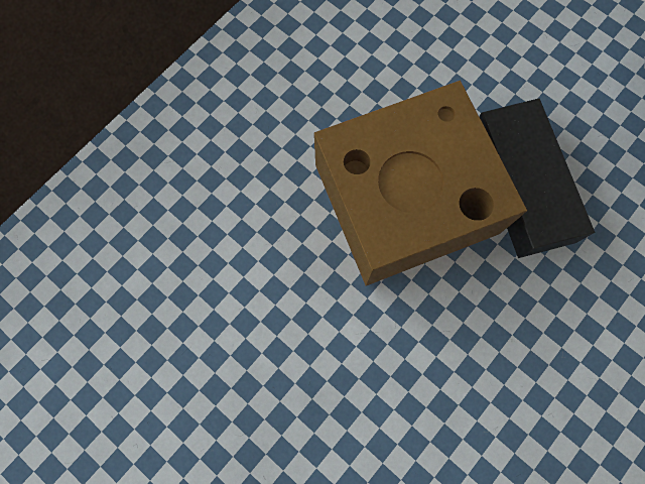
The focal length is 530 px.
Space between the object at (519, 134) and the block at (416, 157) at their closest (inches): 0.3 inches
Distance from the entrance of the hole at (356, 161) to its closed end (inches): 0.8 inches
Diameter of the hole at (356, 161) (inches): 0.8 inches
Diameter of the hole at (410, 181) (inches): 1.9 inches
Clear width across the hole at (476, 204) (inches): 1.0 inches
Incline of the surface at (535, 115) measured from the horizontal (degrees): 0°
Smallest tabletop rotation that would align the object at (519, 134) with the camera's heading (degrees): 13°
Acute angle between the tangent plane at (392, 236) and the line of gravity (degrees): 90°
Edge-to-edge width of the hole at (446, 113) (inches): 0.5 inches
